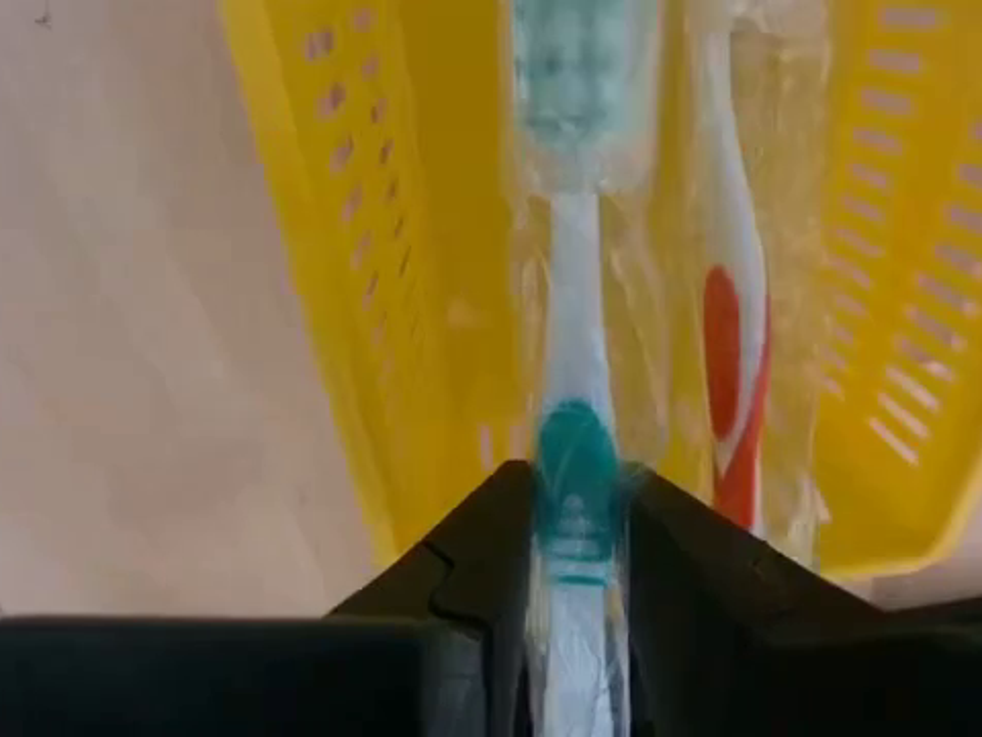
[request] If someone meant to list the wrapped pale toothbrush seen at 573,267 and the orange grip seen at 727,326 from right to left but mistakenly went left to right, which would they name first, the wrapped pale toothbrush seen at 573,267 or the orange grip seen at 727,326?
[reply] the wrapped pale toothbrush
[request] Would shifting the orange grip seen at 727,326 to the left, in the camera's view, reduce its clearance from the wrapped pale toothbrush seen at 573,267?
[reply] yes
